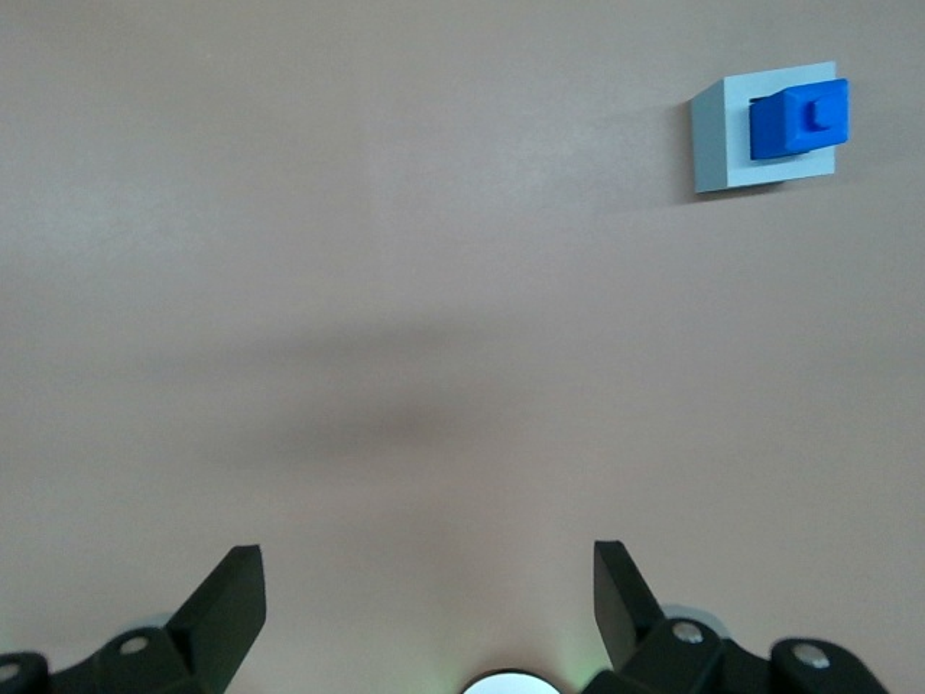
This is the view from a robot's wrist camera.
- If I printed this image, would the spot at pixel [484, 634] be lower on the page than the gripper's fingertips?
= yes
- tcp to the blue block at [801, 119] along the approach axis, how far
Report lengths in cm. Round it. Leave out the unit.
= 30
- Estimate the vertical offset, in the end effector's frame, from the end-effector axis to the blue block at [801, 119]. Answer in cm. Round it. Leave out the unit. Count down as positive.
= -19
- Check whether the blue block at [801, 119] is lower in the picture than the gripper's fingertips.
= no
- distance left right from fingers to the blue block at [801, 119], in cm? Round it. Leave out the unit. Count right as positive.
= 26
